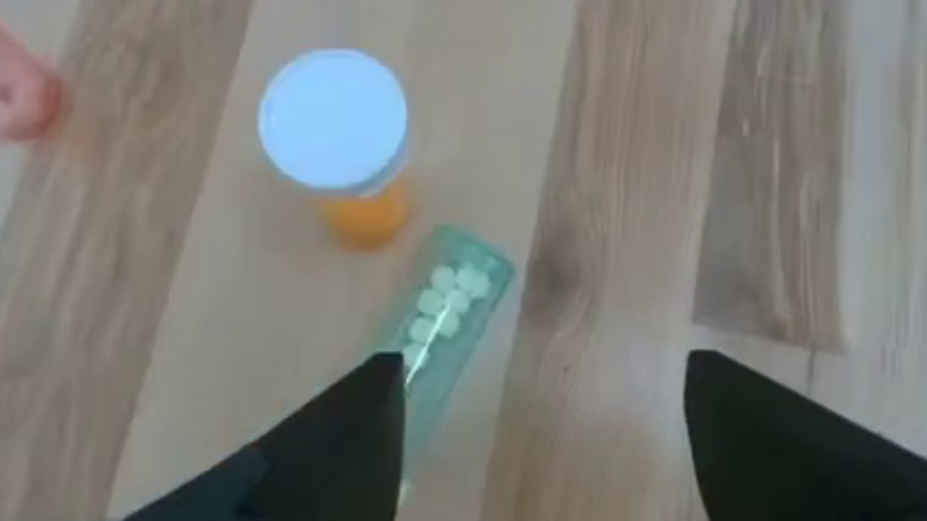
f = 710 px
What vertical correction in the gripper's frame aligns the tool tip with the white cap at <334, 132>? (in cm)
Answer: up: 3.2 centimeters
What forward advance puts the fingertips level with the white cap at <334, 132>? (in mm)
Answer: 27 millimeters
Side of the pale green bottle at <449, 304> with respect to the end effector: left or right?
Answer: left
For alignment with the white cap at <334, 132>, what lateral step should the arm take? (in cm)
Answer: left: 3.1 centimeters
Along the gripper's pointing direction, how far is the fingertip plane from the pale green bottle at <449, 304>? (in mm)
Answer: 67 millimeters
